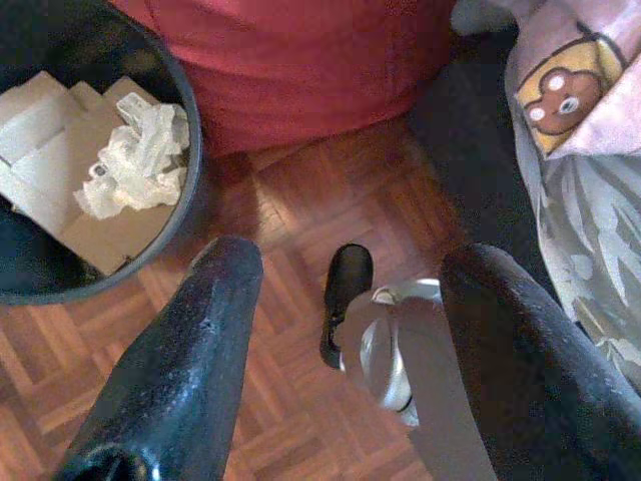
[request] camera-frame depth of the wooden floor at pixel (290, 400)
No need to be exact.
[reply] 651 millimetres
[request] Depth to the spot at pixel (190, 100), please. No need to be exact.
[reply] 388 millimetres
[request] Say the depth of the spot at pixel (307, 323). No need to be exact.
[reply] 660 millimetres
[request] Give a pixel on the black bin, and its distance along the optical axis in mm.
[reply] (185, 200), 409 millimetres
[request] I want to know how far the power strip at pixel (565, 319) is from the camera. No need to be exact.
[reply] not found
